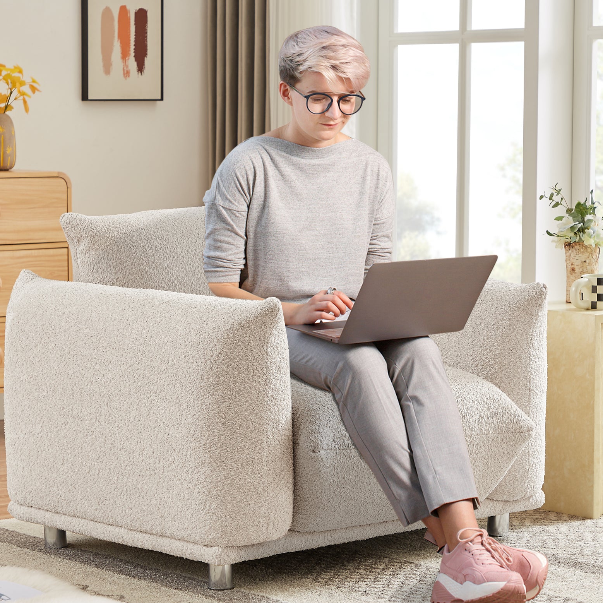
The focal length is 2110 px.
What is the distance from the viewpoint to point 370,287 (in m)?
3.76

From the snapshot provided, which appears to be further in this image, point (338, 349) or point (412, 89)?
point (412, 89)

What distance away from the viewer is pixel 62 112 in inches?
291

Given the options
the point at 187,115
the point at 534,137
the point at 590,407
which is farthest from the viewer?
the point at 187,115

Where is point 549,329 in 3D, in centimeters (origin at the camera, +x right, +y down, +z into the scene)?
(61, 7, 522)

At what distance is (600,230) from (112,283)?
1.39 metres

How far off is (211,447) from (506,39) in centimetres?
328

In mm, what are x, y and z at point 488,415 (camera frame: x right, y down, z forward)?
(383, 234, 4326)

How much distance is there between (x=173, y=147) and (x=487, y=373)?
337cm

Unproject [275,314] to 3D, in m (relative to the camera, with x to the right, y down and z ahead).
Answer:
(-0.05, 0.02, 3.80)

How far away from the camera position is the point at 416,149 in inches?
290

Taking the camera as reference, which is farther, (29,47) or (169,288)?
(29,47)

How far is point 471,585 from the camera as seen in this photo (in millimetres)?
3673

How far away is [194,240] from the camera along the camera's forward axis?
4.78 m

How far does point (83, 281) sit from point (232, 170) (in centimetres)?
52

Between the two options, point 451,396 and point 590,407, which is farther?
point 590,407

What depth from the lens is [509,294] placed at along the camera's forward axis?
4.63m

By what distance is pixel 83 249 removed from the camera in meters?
4.63

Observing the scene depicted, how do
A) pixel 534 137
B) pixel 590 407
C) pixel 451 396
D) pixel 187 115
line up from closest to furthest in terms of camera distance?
pixel 451 396, pixel 590 407, pixel 534 137, pixel 187 115

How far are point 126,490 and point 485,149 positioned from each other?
3178 mm

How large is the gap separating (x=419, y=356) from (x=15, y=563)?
0.96 metres

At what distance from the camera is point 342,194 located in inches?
179

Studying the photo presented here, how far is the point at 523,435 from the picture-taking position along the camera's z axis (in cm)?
442
